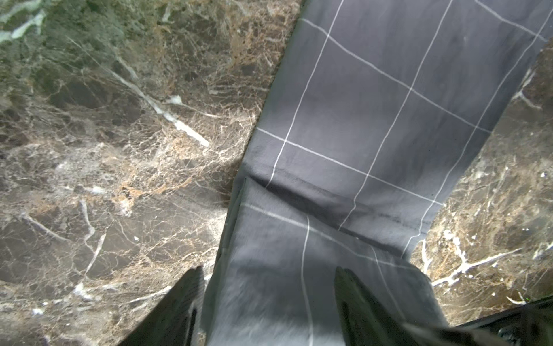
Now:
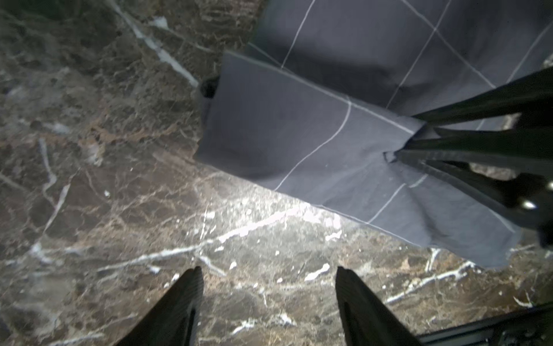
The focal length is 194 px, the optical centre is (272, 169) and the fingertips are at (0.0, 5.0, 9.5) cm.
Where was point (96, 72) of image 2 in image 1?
[126, 143]
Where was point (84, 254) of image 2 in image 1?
[119, 289]
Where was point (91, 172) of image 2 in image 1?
[123, 222]
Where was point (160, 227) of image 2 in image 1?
[182, 261]
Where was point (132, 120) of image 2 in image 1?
[155, 178]
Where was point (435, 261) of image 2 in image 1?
[427, 270]
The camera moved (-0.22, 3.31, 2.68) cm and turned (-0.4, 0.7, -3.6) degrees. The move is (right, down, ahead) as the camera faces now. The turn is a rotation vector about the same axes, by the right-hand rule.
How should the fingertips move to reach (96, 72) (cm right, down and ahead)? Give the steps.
Same point in image 1: (126, 143)
Lens distortion: small
Without the rotation = (126, 143) rotated by (0.4, -0.7, 3.6) degrees = (124, 132)
Shift in y = 132 - 72 = 60 px
Pixels from centre = 132 - 169 = -37 px
Depth = (focal length × move down - pixels from centre × move ahead) / shift = (194 × 3.31 - (-37) × 2.68) / 60 = (642.14 - (-99.16)) / 60 = 741.3 / 60 = 12.4 cm
Right of the camera ≈ -11.3 cm
Down from the camera ≈ -5.8 cm
From the fingertips = (right, down, depth) - fingertips = (-11.3, -5.8, 12.4) - (0.0, 5.0, 9.5) = (-11.3, -10.8, 2.9) cm
Between the fingers? no
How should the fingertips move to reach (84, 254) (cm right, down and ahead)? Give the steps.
Same point in image 1: (119, 289)
Lens distortion: small
Without the rotation = (119, 289) rotated by (0.4, -0.7, 3.6) degrees = (108, 278)
Shift in x = 108 - 84 = 24 px
Pixels from centre = 108 - 272 = -164 px
Depth = (focal length × move right - pixels from centre × move ahead) / shift = (194 × (-0.22) - (-164) × 2.68) / 24 = (-42.68 - (-439.52)) / 24 = 396.84 / 24 = 16.5 cm
Right of the camera ≈ -16.1 cm
Down from the camera ≈ 6.8 cm
From the fingertips = (right, down, depth) - fingertips = (-16.1, 6.8, 16.5) - (0.0, 5.0, 9.5) = (-16.1, 1.8, 7.0) cm
Between the fingers? no
